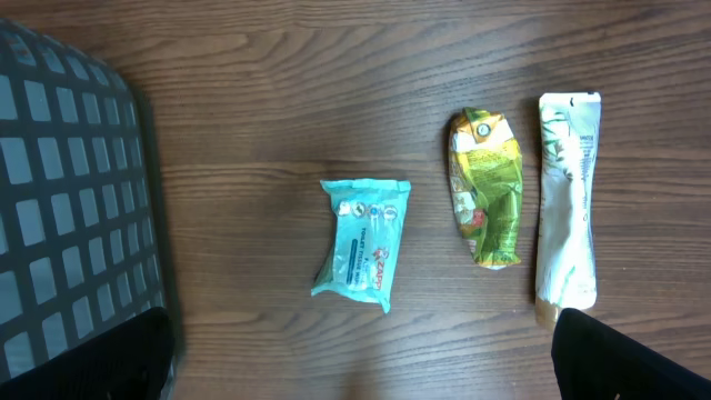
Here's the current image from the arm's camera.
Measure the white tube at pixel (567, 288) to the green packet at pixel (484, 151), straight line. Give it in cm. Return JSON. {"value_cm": 14.1}
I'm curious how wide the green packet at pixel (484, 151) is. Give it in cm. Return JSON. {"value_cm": 6.4}
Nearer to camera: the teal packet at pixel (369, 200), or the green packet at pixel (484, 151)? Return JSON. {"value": "green packet"}
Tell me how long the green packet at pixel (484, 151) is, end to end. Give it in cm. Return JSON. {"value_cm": 13.1}
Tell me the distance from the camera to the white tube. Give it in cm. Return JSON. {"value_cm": 31.0}
